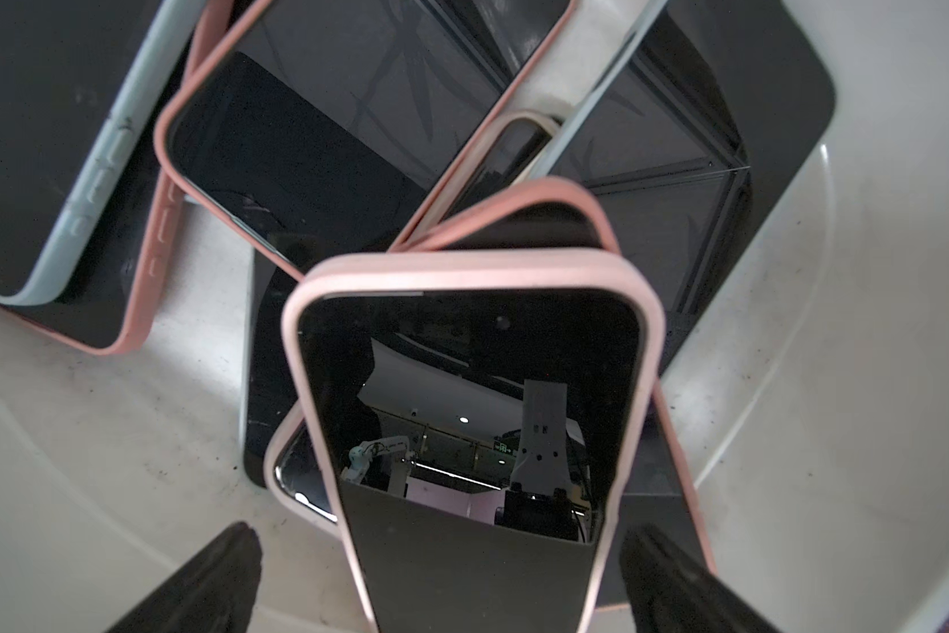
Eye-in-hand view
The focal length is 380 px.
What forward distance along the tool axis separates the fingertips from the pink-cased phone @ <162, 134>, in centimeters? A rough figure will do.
6 centimeters.
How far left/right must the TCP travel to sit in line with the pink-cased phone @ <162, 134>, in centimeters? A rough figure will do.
Left: 8 centimeters.
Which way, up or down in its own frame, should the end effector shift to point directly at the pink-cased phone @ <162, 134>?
Up.
